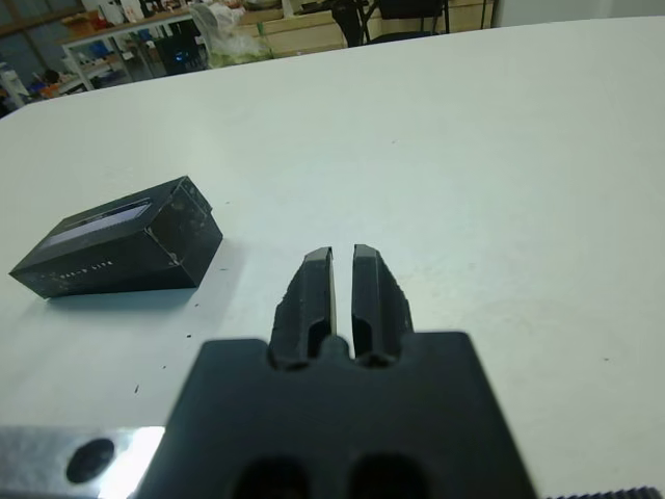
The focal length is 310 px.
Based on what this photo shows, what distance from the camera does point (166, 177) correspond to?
301 millimetres

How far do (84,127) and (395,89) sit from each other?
47.2 centimetres

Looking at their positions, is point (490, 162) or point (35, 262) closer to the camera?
point (35, 262)

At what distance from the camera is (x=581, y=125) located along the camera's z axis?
0.842 ft

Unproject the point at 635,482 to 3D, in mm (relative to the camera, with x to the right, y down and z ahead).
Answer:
(94, 70, 94)

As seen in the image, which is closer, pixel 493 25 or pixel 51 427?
pixel 51 427

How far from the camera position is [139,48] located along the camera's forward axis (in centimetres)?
355.7

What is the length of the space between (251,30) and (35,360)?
2985mm

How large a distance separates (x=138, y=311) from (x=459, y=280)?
181 mm

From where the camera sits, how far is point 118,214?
179mm

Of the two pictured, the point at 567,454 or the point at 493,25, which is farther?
the point at 493,25

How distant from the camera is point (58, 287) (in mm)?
190

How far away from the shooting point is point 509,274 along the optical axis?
160mm

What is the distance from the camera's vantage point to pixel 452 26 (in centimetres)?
232.4

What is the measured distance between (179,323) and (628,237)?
9.81 inches

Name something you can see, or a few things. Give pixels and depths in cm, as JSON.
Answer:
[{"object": "closed black package", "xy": [114, 244], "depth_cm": 16.1}]

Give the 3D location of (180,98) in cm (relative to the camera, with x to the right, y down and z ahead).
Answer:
(-26.6, -27.5, 50.0)

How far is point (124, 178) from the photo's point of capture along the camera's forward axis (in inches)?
12.30
